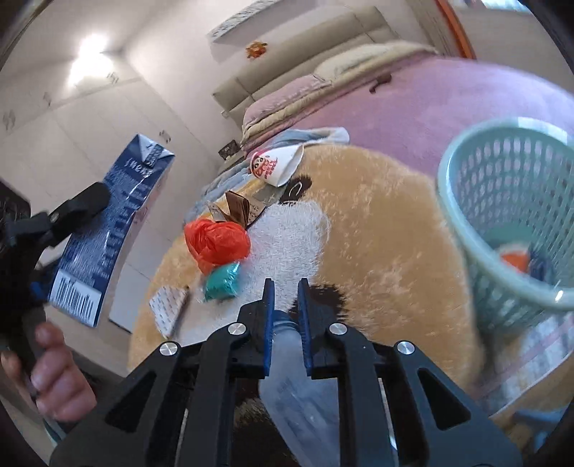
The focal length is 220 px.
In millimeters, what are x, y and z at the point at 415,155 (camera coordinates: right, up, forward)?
(341, 208, 490)

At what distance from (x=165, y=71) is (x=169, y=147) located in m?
0.99

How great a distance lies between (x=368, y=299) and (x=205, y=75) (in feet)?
8.15

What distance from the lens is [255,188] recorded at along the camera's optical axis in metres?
0.39

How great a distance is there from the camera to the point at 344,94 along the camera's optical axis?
4.097 ft

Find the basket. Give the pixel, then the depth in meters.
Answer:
[462, 223], 0.147 meters

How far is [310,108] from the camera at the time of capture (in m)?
1.33

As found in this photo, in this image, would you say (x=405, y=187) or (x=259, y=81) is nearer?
(x=405, y=187)

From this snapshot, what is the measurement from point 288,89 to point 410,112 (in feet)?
3.58

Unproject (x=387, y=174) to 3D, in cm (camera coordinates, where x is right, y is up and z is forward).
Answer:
(10.9, 6.4, 21.7)

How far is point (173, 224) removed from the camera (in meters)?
1.46

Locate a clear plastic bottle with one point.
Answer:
(291, 377)

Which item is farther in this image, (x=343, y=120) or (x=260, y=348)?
(x=343, y=120)

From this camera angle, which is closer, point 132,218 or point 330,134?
point 132,218

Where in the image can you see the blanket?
(377, 234)

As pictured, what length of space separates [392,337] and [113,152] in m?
1.76

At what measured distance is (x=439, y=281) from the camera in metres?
0.12

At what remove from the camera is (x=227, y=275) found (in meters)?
0.24

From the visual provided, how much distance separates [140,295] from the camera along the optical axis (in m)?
1.00

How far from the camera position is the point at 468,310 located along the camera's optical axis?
10.4 cm
